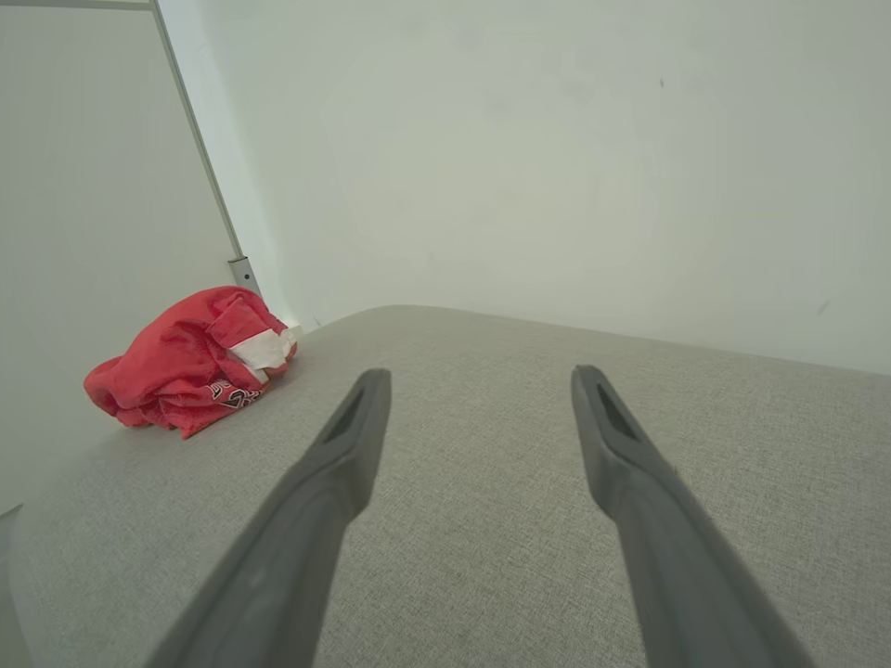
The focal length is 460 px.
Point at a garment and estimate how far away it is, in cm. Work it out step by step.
Pixel: (185, 366)
Edge pixels: (155, 320), (230, 412)
Size in pixels = sqrt((230 - 155)^2 + (412 - 320)^2) = 119 px
True size ≈ 10.3 cm
Distance from the camera = focal length * true size / size in pixels = 460 * 10.3 / 119 = 39.8 cm
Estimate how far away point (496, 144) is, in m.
0.646
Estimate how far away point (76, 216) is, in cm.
85.5
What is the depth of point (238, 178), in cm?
107.0
